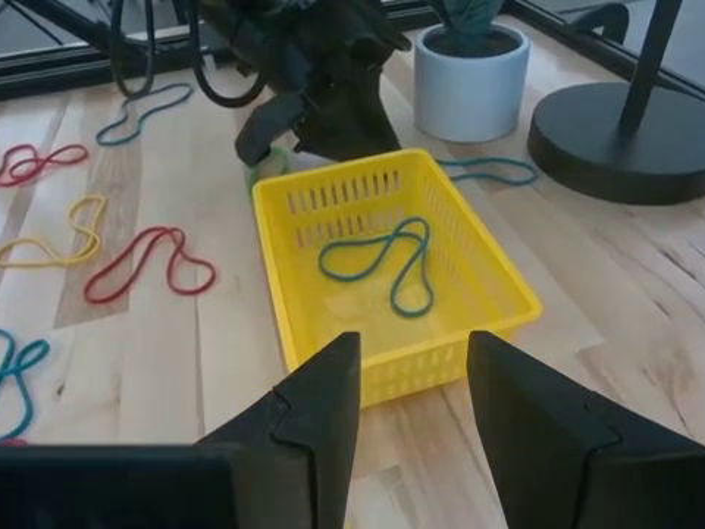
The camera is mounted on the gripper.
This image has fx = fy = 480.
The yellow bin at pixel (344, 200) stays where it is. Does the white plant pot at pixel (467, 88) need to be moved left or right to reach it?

Left.

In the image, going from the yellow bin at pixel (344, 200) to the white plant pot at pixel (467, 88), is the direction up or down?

Up.

